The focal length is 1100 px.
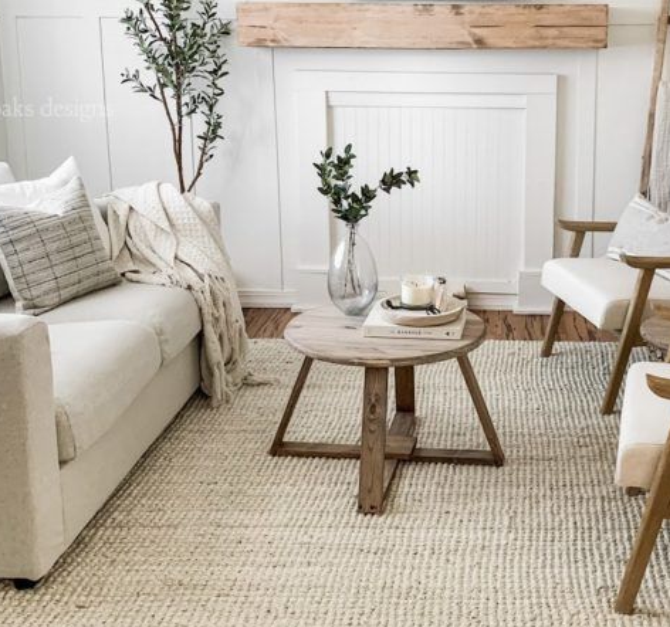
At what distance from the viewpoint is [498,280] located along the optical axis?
195 inches

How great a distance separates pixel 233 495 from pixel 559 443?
1036mm

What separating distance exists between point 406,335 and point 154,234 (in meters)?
1.20

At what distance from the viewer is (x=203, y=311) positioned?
3.74m

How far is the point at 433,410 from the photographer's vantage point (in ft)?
12.2

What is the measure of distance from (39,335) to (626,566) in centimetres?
143

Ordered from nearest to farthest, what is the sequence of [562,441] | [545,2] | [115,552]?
[115,552] → [562,441] → [545,2]

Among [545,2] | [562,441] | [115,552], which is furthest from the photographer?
[545,2]

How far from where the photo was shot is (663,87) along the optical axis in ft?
15.0

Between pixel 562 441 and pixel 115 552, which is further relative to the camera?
pixel 562 441

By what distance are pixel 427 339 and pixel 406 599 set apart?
78cm

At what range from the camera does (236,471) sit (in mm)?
3274

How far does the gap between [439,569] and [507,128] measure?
8.54 ft

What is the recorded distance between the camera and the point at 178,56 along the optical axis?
4.64 m

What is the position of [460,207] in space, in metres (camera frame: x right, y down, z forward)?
(0.57, -0.48, 4.91)

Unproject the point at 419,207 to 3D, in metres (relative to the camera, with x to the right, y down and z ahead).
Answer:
(0.38, -0.48, 4.95)

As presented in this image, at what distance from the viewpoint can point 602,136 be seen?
473cm

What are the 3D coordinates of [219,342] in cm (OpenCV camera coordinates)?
(-40, 10, 387)

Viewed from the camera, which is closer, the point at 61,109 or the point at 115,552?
the point at 115,552

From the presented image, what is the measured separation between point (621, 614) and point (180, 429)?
1.66 m

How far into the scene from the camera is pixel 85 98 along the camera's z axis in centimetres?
504

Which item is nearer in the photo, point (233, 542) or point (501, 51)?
point (233, 542)

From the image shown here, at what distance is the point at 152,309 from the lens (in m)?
3.39
